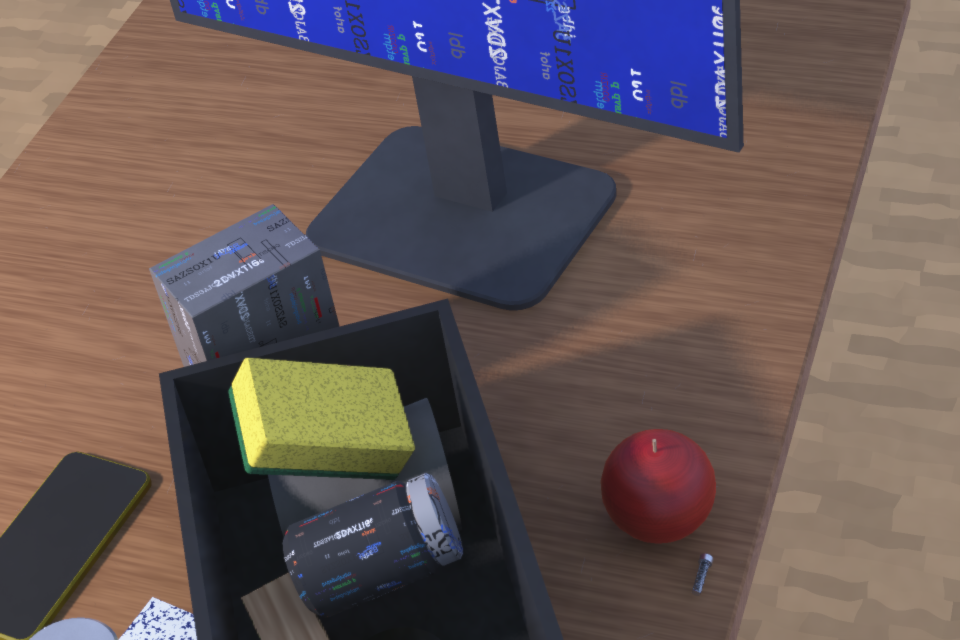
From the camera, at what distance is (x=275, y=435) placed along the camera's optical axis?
1.035 meters

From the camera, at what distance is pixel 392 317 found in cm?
114.9

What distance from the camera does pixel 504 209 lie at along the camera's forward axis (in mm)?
1386

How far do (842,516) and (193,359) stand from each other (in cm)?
120.2

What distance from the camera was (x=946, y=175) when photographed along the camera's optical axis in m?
2.603

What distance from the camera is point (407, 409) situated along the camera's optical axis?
1130 millimetres

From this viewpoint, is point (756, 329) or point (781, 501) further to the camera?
point (781, 501)

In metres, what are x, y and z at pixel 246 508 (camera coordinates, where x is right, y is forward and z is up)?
(-0.164, 1.200, -0.133)

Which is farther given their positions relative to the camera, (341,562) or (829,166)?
(829,166)

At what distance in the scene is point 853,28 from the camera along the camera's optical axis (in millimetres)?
1518

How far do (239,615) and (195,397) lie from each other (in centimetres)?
14.9

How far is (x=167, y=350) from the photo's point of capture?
1332mm

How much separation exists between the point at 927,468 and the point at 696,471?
1191 millimetres

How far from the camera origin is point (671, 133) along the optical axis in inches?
47.82

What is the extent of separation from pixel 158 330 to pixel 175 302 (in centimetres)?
21.7

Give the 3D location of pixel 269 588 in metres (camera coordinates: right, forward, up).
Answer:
(-0.131, 1.060, -0.167)

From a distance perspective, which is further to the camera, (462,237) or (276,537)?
(462,237)
